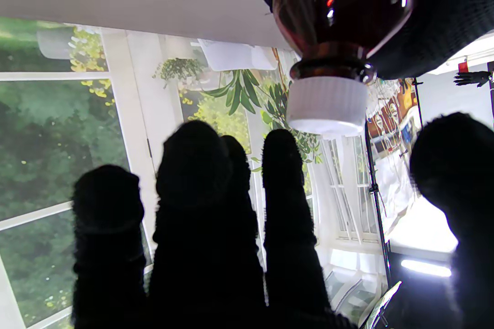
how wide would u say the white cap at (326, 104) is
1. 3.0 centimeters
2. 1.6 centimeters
1.
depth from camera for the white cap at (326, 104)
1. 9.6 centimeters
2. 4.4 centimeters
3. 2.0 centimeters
1.
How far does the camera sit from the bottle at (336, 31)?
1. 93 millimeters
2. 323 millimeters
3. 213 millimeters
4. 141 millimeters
1.
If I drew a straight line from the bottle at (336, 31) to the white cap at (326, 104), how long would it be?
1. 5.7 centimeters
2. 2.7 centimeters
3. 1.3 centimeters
2.
